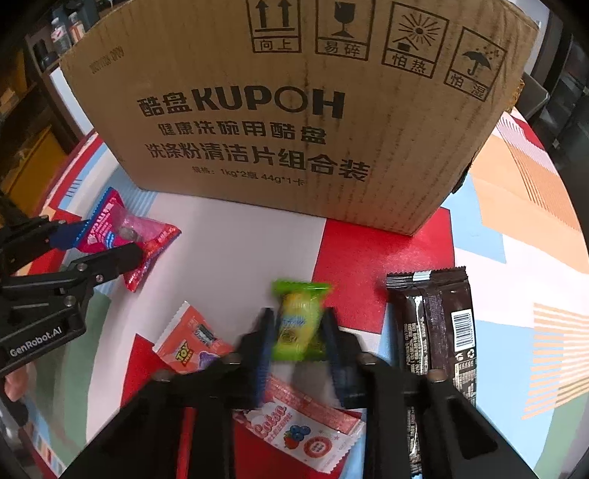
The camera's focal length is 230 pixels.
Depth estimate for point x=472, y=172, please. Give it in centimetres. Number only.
17.7

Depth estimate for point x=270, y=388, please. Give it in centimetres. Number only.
10.0

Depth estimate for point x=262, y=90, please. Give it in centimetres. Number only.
7.5

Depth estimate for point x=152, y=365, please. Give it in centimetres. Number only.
11.2

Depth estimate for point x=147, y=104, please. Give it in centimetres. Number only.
8.6

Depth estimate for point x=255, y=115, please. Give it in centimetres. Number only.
8.8

